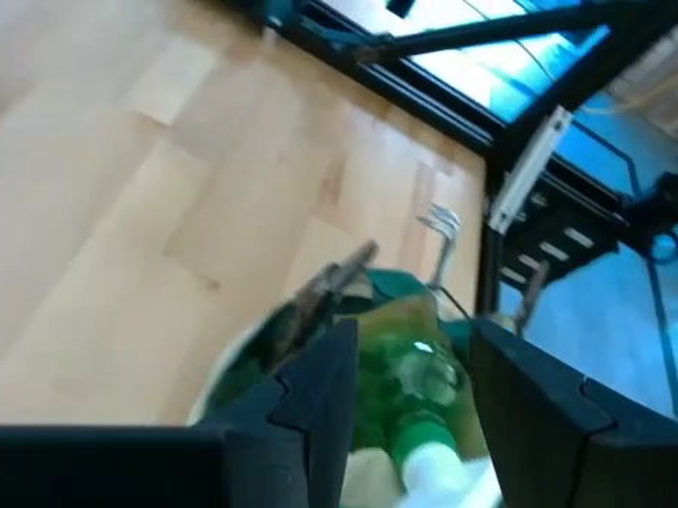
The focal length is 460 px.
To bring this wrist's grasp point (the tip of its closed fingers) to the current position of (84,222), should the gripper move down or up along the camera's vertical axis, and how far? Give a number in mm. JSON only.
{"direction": "up", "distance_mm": 43}

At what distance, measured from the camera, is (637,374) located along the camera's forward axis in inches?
71.73

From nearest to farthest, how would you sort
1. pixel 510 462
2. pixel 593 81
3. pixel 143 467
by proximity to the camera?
pixel 143 467 < pixel 510 462 < pixel 593 81

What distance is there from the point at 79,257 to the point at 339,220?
21.4cm

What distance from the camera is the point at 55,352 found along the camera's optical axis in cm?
29.4

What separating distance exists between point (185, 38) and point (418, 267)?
1.056ft

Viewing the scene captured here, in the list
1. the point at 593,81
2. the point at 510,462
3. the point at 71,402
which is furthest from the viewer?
the point at 593,81

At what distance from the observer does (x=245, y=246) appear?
383mm

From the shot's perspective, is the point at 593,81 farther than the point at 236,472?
Yes

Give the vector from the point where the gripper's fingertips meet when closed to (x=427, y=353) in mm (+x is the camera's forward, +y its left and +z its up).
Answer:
(146, -32, -36)

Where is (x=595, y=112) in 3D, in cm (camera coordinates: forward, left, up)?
(286.1, -167.1, 92.6)

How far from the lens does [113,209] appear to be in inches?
13.83

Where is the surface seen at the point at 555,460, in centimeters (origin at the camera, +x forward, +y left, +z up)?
(6.4, -3.2, -3.0)

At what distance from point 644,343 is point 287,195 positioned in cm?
211.2

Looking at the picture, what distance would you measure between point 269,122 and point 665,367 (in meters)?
2.20

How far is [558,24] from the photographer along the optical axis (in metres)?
0.43

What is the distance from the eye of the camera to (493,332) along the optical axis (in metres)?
0.09

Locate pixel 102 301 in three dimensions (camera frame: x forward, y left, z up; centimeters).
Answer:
(31.9, 15.9, -3.2)

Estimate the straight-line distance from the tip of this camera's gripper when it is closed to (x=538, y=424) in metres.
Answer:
0.04

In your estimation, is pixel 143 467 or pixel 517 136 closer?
pixel 143 467

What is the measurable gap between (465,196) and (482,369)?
46.7cm

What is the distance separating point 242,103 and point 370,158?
0.465 feet

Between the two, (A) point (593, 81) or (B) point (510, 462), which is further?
(A) point (593, 81)

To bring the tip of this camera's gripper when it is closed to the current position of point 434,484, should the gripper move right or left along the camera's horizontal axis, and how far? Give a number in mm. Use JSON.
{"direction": "right", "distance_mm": 23}

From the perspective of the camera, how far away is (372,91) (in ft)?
1.80

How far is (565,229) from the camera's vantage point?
24.71 inches

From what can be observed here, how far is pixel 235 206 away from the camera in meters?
0.40
